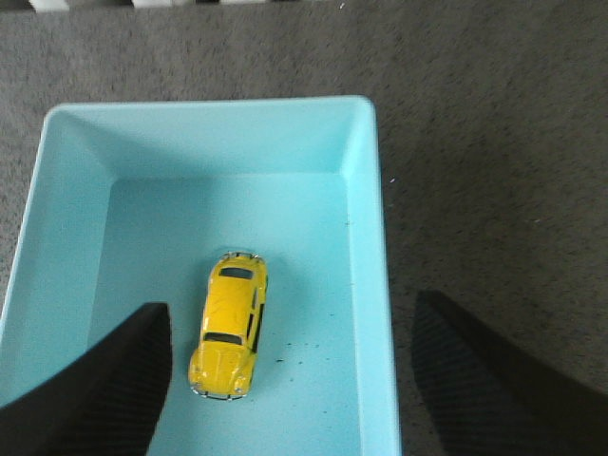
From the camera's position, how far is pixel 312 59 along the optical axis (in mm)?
491

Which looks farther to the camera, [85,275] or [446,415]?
[85,275]

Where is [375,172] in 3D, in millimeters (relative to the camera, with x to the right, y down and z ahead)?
(49, -24, 318)

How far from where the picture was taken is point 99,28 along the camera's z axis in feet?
1.66

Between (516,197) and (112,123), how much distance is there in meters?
0.35

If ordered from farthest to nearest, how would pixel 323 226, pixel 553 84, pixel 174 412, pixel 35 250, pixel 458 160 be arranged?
pixel 553 84, pixel 458 160, pixel 323 226, pixel 174 412, pixel 35 250

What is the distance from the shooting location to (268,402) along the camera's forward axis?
0.36m

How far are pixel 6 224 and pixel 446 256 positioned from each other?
0.40m

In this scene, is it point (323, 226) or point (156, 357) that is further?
point (323, 226)

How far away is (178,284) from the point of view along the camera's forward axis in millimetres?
400

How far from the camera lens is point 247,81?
1.569 ft

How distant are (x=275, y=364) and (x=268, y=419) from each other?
1.57 inches

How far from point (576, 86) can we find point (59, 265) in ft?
1.64

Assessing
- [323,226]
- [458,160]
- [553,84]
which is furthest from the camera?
[553,84]

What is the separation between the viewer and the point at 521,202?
0.42 metres

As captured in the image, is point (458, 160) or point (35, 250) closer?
point (35, 250)

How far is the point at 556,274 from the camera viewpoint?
1.310 feet

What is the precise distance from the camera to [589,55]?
487 millimetres

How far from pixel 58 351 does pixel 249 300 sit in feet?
0.47

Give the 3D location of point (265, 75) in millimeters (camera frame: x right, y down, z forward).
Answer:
(-40, -136, 481)

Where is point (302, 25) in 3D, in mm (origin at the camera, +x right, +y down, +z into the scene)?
(-2, -197, 507)

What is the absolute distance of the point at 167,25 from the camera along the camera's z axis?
506 mm

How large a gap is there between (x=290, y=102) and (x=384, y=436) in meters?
0.23
